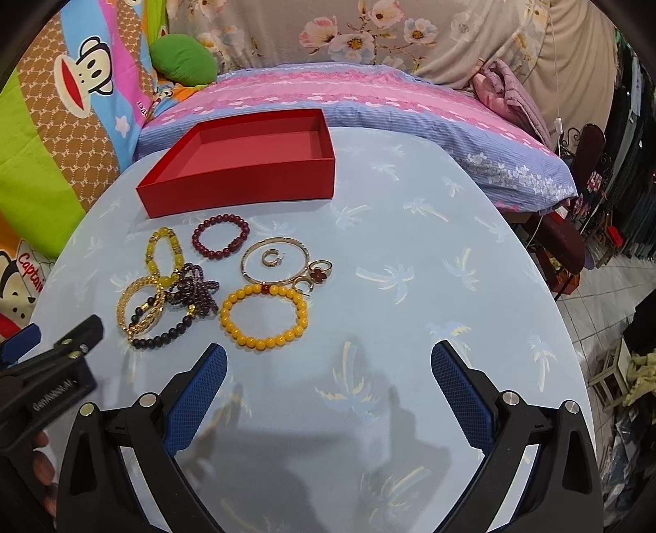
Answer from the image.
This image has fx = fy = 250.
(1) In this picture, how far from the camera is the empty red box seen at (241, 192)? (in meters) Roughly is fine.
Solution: roughly 0.26 m
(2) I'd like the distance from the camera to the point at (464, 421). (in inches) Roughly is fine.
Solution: roughly 3 in
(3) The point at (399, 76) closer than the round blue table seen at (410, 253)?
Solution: no
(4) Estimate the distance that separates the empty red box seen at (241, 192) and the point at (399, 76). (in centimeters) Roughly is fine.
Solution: roughly 108 cm
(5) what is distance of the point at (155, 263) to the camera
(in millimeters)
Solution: roughly 216 mm
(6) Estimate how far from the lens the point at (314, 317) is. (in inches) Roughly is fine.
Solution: roughly 8 in
